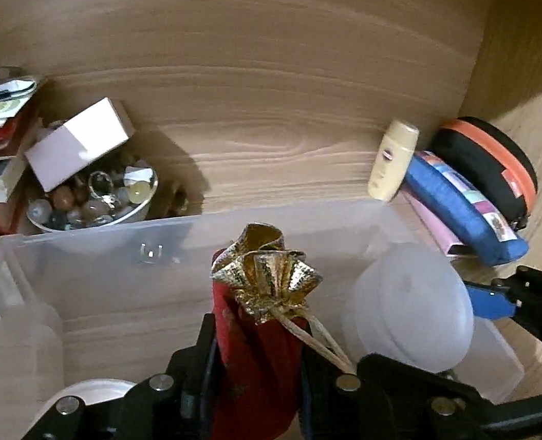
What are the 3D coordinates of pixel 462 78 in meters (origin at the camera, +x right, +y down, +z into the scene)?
(0.270, -0.204, 0.355)

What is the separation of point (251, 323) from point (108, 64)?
9.26 inches

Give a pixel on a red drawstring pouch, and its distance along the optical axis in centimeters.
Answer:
[253, 373], 8.8 centimeters

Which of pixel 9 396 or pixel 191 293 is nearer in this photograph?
pixel 9 396

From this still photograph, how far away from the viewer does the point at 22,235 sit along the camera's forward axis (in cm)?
13.3

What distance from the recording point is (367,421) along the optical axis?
60 mm

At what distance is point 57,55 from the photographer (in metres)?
0.186

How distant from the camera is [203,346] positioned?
9.1 cm

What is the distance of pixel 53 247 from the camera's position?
5.61 inches

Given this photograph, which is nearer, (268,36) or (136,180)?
(136,180)

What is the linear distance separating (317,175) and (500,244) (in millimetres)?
224

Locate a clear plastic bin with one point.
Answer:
(17, 363)

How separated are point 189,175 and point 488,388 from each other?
11.92 inches

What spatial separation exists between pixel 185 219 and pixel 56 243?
75 millimetres

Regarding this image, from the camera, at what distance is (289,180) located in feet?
1.182

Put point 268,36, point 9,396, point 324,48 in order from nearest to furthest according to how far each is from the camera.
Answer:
point 9,396, point 268,36, point 324,48

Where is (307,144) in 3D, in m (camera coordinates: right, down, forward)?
(0.041, -0.084, 0.342)

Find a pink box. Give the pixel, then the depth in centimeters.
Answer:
(78, 148), 17.7 centimeters

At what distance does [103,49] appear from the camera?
0.202m

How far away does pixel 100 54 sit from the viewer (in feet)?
0.669
